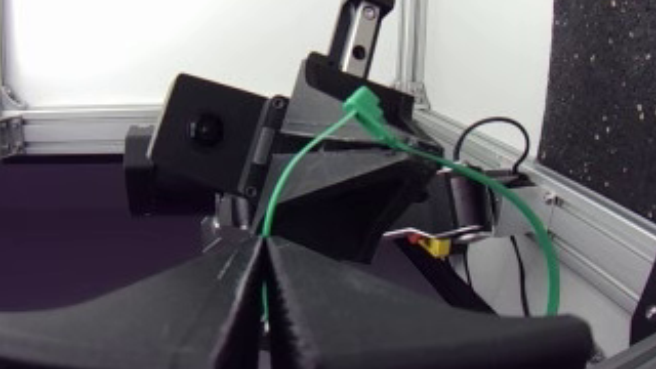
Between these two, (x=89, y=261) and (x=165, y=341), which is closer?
(x=165, y=341)

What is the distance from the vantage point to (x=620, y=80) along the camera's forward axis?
39.0 centimetres

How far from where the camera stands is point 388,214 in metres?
0.152

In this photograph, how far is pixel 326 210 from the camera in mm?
165

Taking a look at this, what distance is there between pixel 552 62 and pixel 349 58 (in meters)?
0.395

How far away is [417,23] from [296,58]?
0.753 feet

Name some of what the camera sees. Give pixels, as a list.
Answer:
- band [294,165]

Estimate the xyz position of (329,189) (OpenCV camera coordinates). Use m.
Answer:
(0.000, 0.002, 0.138)

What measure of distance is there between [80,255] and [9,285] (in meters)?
0.479

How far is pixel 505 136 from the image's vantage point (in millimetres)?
604

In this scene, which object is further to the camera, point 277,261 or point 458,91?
point 458,91

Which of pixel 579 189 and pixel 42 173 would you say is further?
pixel 42 173

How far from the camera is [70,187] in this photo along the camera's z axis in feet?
8.695

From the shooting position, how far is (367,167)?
0.122 metres

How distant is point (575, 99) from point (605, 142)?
6.5cm

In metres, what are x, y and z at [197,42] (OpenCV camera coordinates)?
(-0.218, -0.239, 0.739)

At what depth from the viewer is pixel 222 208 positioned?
25.2cm

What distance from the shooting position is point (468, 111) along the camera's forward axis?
69.6cm
